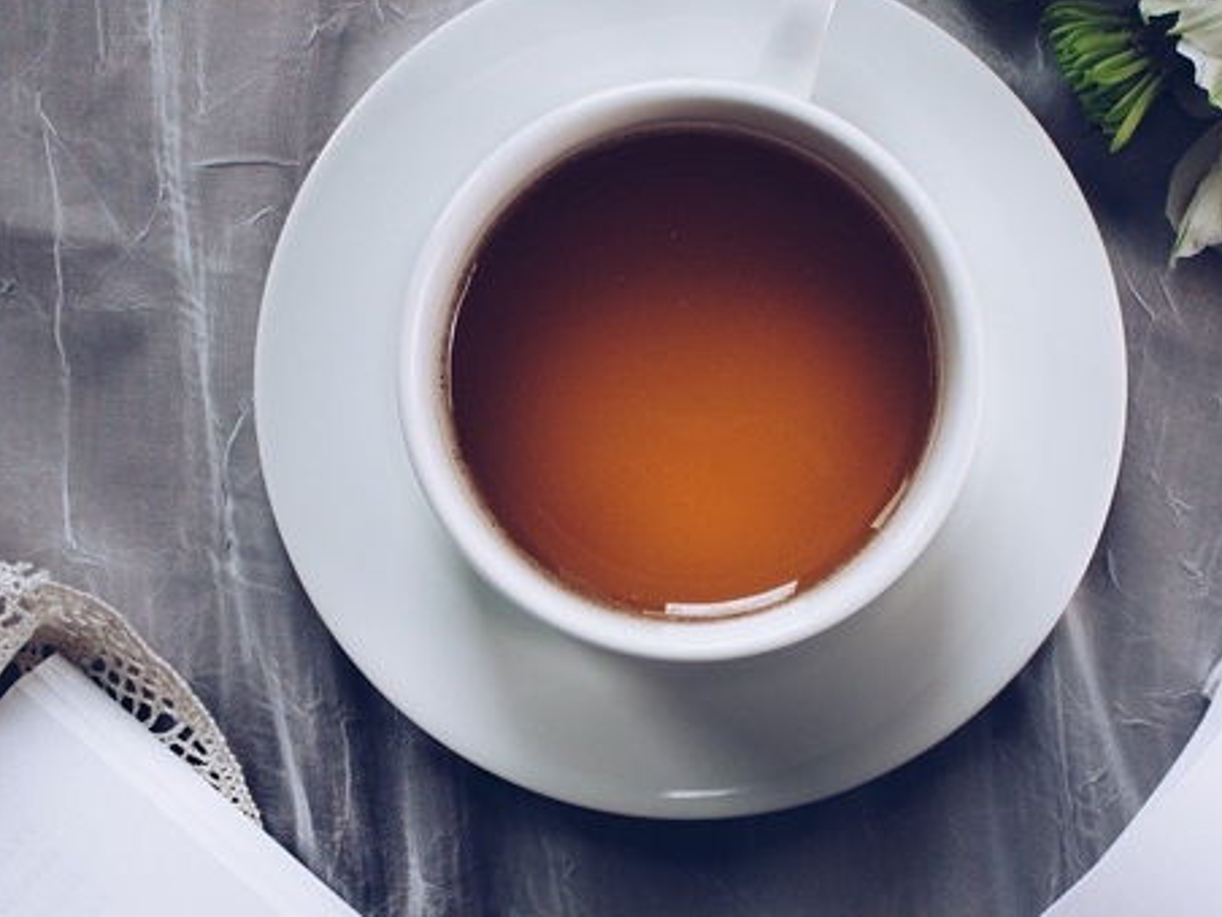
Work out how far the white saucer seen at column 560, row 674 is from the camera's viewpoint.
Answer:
34.1 cm
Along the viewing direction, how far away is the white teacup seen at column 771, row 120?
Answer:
30.0 cm
